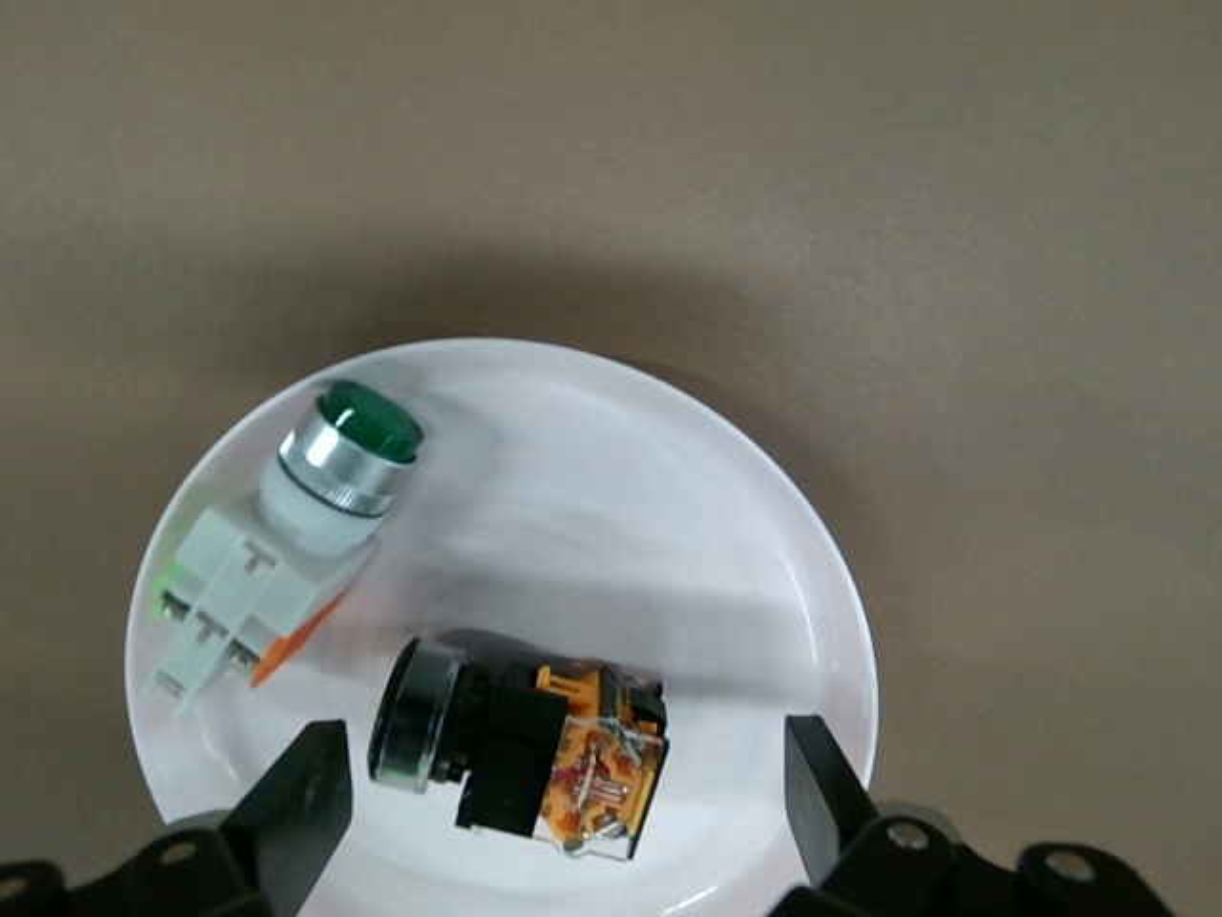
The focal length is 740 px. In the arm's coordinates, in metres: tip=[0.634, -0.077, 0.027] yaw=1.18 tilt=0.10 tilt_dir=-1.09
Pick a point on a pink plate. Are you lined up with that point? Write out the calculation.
Pink plate: at (766, 554)
Spot straight below the gripper: (572, 704)
Error right in the image ≈ 0.047 m
Error up in the image ≈ 0.032 m
Image right, in the arm's axes = (cos(yaw), sin(yaw)) = (cos(1.18), sin(1.18)) = (0.381, 0.925)
Image up, in the arm's axes = (-sin(yaw), cos(yaw)) = (-0.925, 0.381)
Move = error right × image right + error up × image up = 0.047 × (0.381, 0.925) + 0.032 × (-0.925, 0.381) = (-0.012, 0.056) m
Target = tip + move = (0.634, -0.077) + (-0.012, 0.056) = (0.622, -0.021) m
Length of the move = √((-0.012)² + 0.056²) = 0.057 m
Lined up (within 0.02 m)? 0.057 ≥ 0.02, so no
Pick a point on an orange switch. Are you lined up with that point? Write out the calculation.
Orange switch: at (514, 749)
Spot straight below the gripper: (572, 704)
Error right in the image ≈ -0.013 m
Error up in the image ≈ -0.006 m
Image right, in the arm's axes = (cos(yaw), sin(yaw)) = (cos(1.18), sin(1.18)) = (0.381, 0.925)
Image up, in the arm's axes = (-sin(yaw), cos(yaw)) = (-0.925, 0.381)
Move = error right × image right + error up × image up = -0.013 × (0.381, 0.925) + (-0.006) × (-0.925, 0.381) = (0.001, -0.014) m
Target = tip + move = (0.634, -0.077) + (0.001, -0.014) = (0.635, -0.091) m
Length of the move = √(0.001² + (-0.014)²) = 0.014 m
Lined up (within 0.02 m)? 0.014 < 0.02, so yes
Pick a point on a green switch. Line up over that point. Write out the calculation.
Green switch: at (287, 554)
Spot straight below the gripper: (572, 704)
Error right in the image ≈ -0.058 m
Error up in the image ≈ 0.042 m
Image right, in the arm's axes = (cos(yaw), sin(yaw)) = (cos(1.18), sin(1.18)) = (0.381, 0.925)
Image up, in the arm's axes = (-sin(yaw), cos(yaw)) = (-0.925, 0.381)
Move = error right × image right + error up × image up = -0.058 × (0.381, 0.925) + 0.042 × (-0.925, 0.381) = (-0.061, -0.038) m
Target = tip + move = (0.634, -0.077) + (-0.061, -0.038) = (0.573, -0.115) m
Length of the move = √((-0.061)² + (-0.038)²) = 0.072 m
Lined up before moving (within 0.02 m)? 0.072 ≥ 0.02, so no
